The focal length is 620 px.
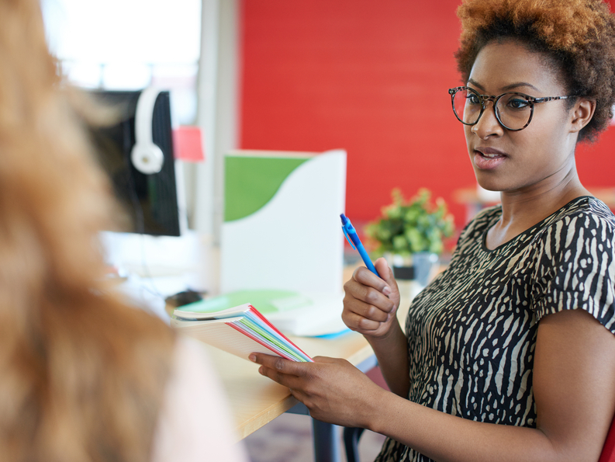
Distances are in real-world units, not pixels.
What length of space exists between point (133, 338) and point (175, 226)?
1.21 m

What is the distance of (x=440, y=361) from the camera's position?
0.97 m

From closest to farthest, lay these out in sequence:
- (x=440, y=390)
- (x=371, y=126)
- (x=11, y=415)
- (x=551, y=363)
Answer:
(x=11, y=415) → (x=551, y=363) → (x=440, y=390) → (x=371, y=126)

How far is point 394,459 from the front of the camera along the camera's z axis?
107 centimetres

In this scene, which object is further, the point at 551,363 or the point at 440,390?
the point at 440,390

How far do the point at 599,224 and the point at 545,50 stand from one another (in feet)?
1.05

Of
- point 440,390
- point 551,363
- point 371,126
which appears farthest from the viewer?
point 371,126

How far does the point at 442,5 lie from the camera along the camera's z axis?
5.58m

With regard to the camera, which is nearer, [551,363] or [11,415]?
[11,415]

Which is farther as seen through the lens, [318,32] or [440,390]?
[318,32]

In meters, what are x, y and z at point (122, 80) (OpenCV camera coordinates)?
(-1.83, -1.50, 6.18)

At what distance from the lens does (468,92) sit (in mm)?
1089

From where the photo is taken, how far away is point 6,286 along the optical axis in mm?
385

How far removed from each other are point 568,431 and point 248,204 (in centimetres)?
105

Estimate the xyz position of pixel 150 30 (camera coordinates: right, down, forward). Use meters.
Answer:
(-1.51, -1.93, 5.97)

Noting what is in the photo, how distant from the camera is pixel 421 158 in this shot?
5.77 m

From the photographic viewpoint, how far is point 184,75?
6053 mm

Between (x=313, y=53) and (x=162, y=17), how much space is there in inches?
58.7

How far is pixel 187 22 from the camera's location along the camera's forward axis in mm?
5936

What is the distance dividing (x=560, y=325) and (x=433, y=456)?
0.87ft

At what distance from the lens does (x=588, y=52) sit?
97cm

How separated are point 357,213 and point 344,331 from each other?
4.71 meters

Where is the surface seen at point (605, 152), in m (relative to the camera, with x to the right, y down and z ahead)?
(2.60, -0.68, 5.35)
